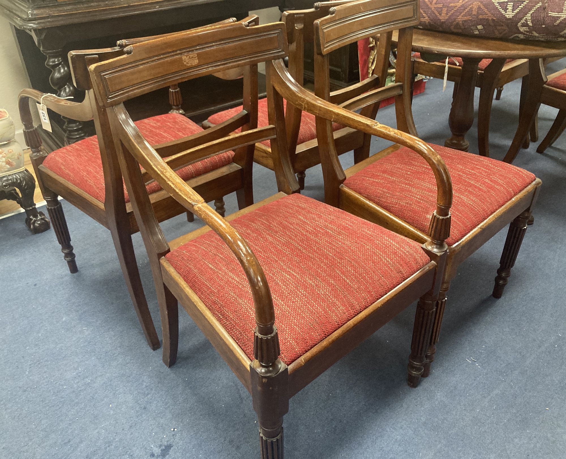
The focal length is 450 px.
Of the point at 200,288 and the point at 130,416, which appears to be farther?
the point at 130,416

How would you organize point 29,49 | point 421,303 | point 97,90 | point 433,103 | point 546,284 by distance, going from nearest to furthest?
point 97,90
point 421,303
point 546,284
point 29,49
point 433,103

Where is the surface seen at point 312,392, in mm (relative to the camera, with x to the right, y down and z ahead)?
(88, 487, 1342)

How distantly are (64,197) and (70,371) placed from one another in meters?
0.56

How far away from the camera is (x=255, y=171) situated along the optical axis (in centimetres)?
248

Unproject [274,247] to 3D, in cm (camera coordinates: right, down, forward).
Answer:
(-2, 4, 107)

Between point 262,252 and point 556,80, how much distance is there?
181 cm

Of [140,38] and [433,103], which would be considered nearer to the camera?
[140,38]

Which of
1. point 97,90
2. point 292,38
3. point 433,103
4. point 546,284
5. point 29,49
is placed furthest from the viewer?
point 433,103

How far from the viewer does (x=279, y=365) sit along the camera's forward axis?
819 mm

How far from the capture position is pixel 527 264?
1.79 m

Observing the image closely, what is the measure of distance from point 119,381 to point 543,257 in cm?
166

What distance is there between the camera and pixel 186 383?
4.50ft

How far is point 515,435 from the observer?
3.97ft

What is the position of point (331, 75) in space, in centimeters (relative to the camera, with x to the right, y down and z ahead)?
(37, -117, 339)

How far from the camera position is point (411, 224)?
48.1 inches

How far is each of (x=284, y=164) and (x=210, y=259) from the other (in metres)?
0.41

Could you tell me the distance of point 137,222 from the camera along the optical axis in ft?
4.00

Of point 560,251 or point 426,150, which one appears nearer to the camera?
point 426,150

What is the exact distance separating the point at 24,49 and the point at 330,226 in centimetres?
226

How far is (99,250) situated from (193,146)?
95 centimetres

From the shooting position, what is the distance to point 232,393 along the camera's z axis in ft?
4.40

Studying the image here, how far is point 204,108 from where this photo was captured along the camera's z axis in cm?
278
